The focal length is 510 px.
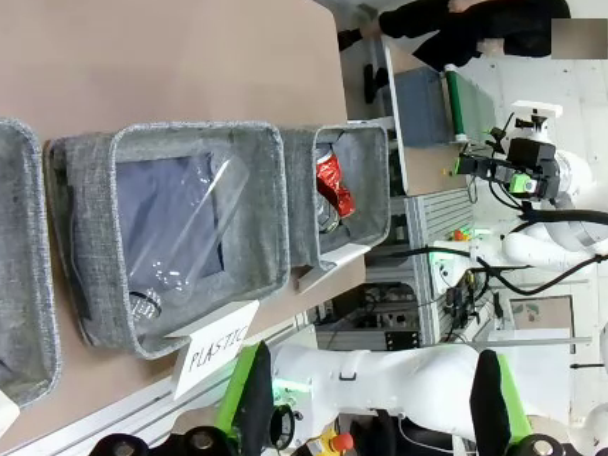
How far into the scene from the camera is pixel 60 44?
49.9 cm

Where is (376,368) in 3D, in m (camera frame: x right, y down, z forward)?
(0.131, 0.259, 0.914)

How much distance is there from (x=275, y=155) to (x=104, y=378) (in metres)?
0.35

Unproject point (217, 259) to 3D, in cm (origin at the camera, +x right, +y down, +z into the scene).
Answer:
(-11.8, 4.3, 69.0)

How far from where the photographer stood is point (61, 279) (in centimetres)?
48.6

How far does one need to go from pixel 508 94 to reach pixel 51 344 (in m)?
2.58

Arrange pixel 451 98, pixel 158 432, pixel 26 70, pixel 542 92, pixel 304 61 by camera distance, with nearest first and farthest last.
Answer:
pixel 26 70 < pixel 158 432 < pixel 304 61 < pixel 451 98 < pixel 542 92

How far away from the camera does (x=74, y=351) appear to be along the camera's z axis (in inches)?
19.33

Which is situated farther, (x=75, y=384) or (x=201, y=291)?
(x=201, y=291)

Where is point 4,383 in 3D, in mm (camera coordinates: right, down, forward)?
(-260, 130, 378)

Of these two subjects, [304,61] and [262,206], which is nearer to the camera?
[262,206]

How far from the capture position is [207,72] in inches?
28.00

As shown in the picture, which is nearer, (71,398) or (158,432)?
(71,398)

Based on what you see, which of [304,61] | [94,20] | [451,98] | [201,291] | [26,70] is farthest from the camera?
[451,98]

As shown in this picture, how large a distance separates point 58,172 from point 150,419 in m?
0.42

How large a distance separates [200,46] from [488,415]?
68.6cm

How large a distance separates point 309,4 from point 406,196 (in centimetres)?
99.3

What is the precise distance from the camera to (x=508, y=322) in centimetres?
209.9

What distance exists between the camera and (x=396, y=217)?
1.94 m

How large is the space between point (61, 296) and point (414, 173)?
1566mm

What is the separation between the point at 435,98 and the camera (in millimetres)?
1936

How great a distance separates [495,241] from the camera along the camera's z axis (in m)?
2.00

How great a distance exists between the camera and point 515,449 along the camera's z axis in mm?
99
